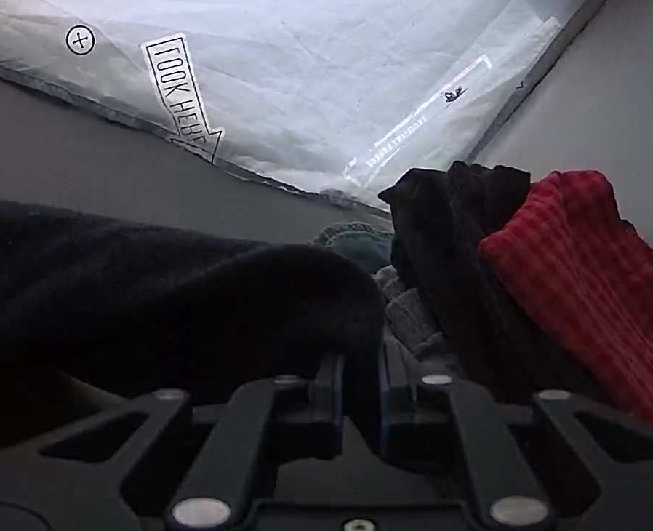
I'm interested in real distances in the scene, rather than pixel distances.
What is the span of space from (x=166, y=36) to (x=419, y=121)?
0.307m

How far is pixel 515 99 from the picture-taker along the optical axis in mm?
654

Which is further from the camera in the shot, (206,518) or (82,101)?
(82,101)

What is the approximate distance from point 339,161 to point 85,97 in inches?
11.77

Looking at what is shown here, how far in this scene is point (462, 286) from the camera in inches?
15.53

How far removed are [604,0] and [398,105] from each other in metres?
0.325

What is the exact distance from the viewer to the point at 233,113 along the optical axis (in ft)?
1.826

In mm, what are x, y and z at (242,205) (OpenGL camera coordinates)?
(-84, 59, -536)

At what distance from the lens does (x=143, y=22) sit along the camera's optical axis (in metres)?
0.463

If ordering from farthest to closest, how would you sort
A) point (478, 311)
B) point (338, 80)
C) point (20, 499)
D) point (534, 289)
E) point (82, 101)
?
point (338, 80), point (82, 101), point (478, 311), point (534, 289), point (20, 499)

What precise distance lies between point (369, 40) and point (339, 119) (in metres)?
0.098

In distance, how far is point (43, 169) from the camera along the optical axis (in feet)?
1.232

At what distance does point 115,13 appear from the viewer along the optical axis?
0.446 metres

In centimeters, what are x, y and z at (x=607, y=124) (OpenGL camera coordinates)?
(33.5, 16.5, -57.2)

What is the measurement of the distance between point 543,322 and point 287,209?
34.1 centimetres

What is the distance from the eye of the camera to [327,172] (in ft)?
2.087

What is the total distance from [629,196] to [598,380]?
335 mm

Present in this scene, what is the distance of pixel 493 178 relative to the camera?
39.4cm

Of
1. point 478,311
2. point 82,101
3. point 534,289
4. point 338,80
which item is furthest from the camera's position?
point 338,80

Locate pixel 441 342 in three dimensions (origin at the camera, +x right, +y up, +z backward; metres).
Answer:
(0.086, -0.059, -0.402)

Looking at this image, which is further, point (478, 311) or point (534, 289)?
point (478, 311)

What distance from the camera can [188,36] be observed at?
48.8 centimetres

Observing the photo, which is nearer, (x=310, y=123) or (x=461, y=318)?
(x=461, y=318)
